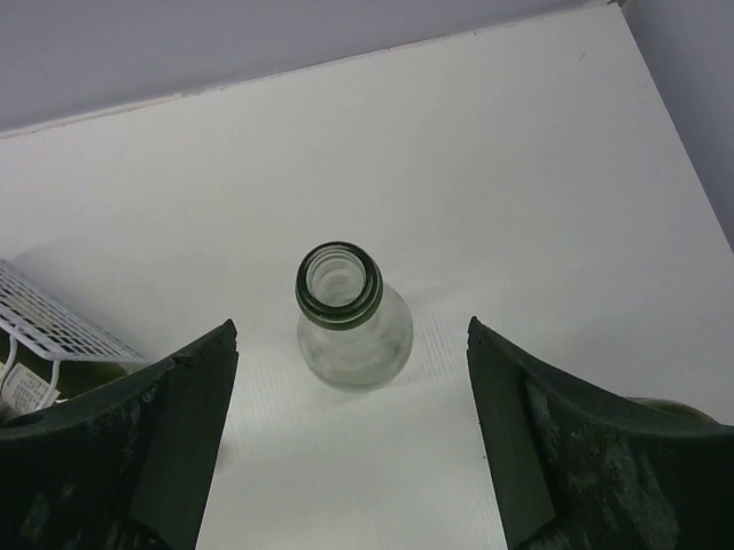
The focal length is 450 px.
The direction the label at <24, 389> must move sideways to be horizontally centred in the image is right.
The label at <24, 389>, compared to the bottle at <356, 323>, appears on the left side in the image.
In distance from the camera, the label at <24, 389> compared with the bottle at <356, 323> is farther.
